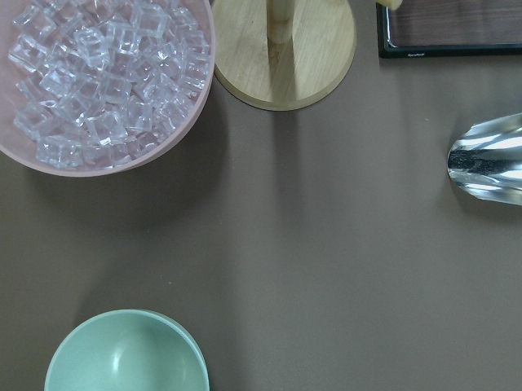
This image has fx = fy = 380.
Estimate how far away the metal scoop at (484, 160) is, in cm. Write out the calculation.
Real span ≈ 7.3 cm
Endpoints: (484, 121), (484, 199)
Span in pixels = 199 - 121 = 78 px
Distance = focal length × real span / span in pixels = 380 × 7.3 / 78 = 35.6 cm
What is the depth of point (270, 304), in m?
0.363
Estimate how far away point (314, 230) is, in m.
0.368
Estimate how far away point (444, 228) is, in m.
0.367
